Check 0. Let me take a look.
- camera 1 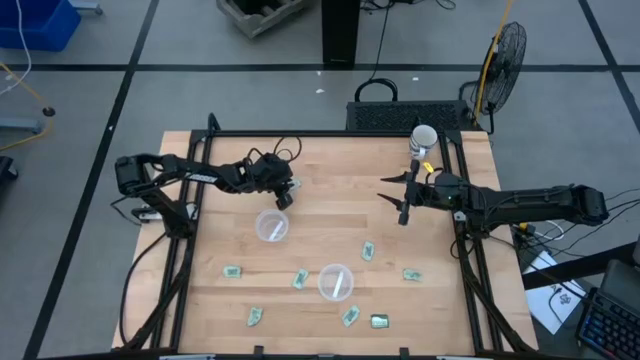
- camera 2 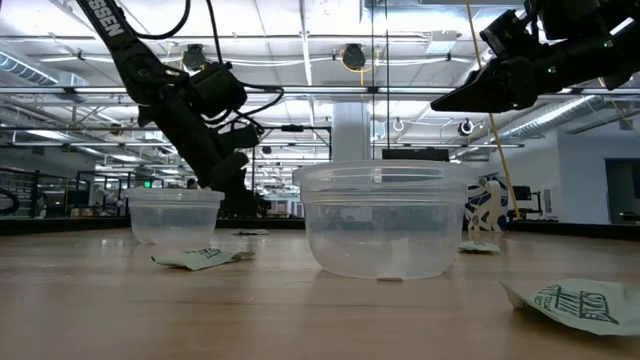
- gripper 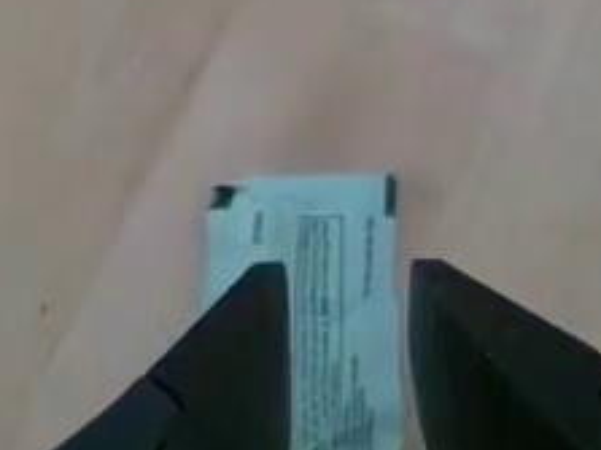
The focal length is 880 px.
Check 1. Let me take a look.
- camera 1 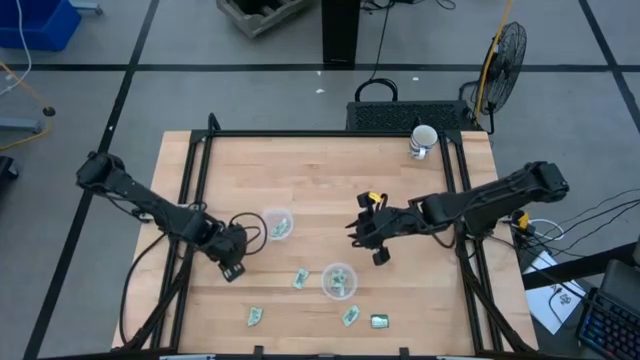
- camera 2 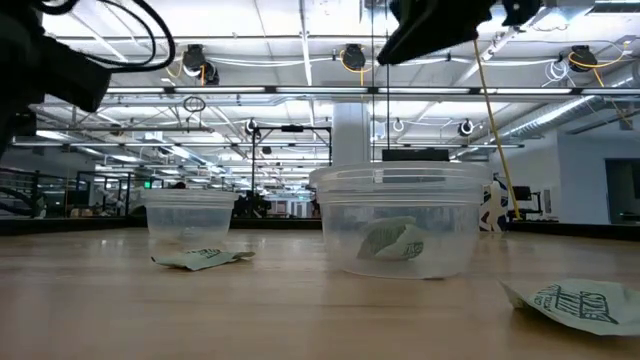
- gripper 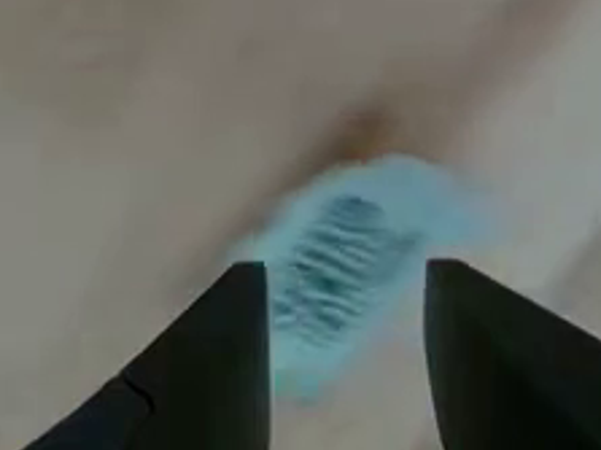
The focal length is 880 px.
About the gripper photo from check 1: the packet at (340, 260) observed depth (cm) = 16.2
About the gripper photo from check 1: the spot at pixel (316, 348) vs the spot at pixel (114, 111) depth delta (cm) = 2.7
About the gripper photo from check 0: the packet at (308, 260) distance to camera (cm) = 13.4
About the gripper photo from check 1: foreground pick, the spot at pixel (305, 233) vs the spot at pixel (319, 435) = spot at pixel (305, 233)
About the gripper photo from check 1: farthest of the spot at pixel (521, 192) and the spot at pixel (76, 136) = spot at pixel (521, 192)
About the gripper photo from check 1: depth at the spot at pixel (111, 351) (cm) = 16.3
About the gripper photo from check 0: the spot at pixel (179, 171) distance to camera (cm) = 14.0
